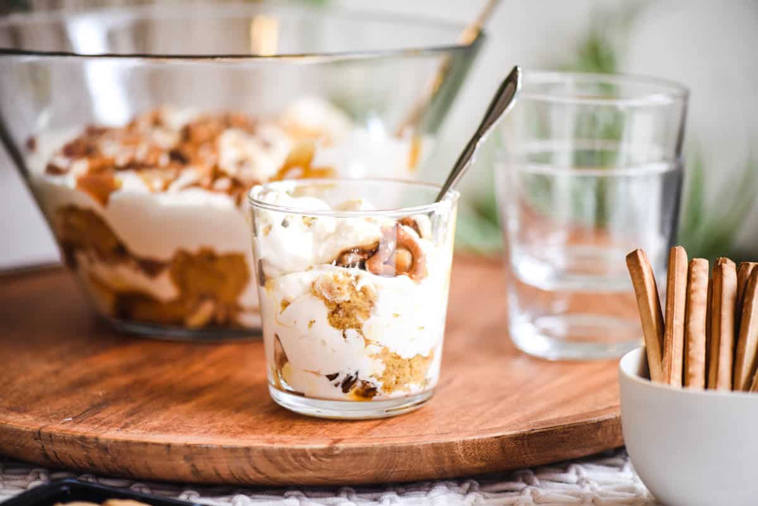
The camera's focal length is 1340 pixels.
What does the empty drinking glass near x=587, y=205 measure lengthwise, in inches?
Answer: 5.1 in.
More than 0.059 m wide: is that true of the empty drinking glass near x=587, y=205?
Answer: Yes.
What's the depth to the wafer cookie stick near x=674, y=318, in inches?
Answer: 18.4 in.
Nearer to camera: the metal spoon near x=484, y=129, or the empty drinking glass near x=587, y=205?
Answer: The metal spoon.
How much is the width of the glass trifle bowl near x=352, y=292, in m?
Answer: 0.068 m.
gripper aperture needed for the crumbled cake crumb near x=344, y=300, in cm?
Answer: 2.2 cm.
